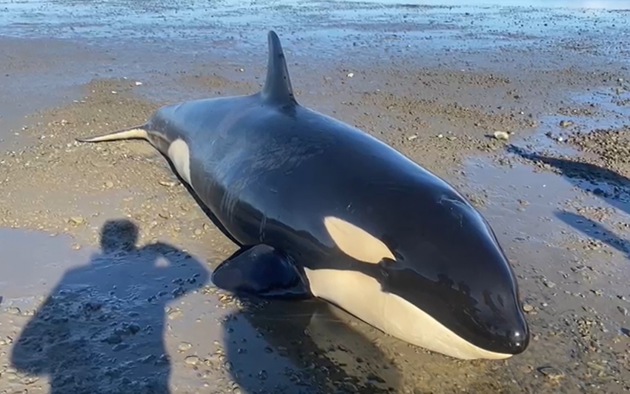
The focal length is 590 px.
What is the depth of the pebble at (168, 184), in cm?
729.7
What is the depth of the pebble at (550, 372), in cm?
415.6
